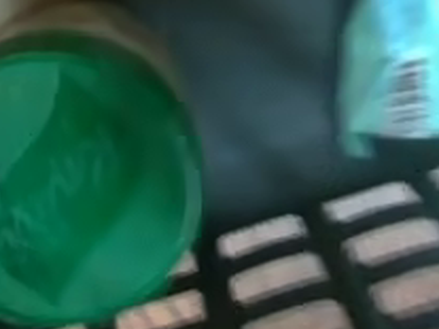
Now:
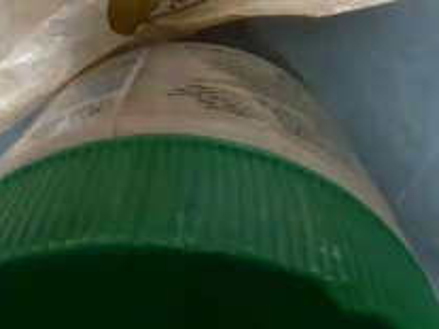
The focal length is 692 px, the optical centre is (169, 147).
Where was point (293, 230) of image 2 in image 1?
[111, 53]
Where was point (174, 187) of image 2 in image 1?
[62, 38]
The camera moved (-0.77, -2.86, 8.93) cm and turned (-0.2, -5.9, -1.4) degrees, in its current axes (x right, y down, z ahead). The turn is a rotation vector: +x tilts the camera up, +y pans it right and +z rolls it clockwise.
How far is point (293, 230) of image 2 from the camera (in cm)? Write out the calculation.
Match in image 1: (111, 53)
Lens distortion: small
Without the rotation = (111, 53) rotated by (0.2, 5.9, 1.4) degrees = (185, 50)
Shift in y = 50 − 230 = -180 px
Pixels from centre = 50 − 147 = -97 px
Depth = (focal length × move down − pixels from centre × move ahead) / shift = (692 × (-2.86) − (-97) × 8.93) / (-180) = (-1979.12 − (-866.21)) / (-180) = -1112.91 / (-180) = 6.2 cm
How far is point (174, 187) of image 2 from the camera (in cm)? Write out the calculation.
Match in image 1: (62, 38)
Lens distortion: small
Without the rotation = (62, 38) rotated by (0.2, 5.9, 1.4) degrees = (137, 35)
Shift in y = 35 − 187 = -152 px
Pixels from centre = 35 − 147 = -112 px
Depth = (focal length × move down − pixels from centre × move ahead) / shift = (692 × (-2.86) − (-112) × 8.93) / (-152) = (-1979.12 − (-1000.16)) / (-152) = -978.96 / (-152) = 6.4 cm
